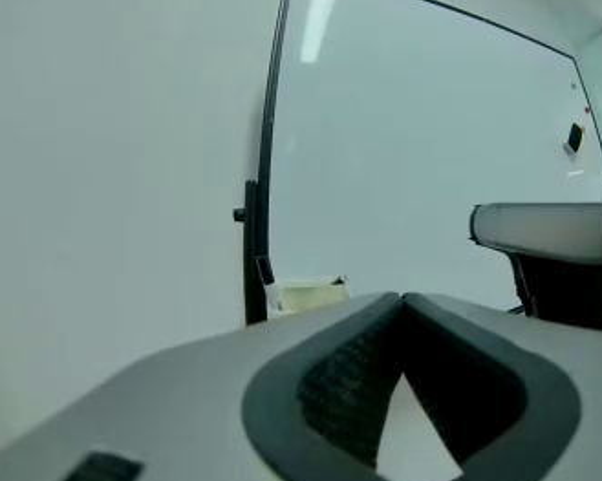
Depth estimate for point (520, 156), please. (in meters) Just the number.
0.516
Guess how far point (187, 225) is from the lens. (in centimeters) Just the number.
74.2
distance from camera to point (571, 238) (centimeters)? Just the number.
8.5
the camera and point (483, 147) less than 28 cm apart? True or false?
false
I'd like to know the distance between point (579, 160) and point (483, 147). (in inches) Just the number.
17.1
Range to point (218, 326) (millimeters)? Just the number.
743
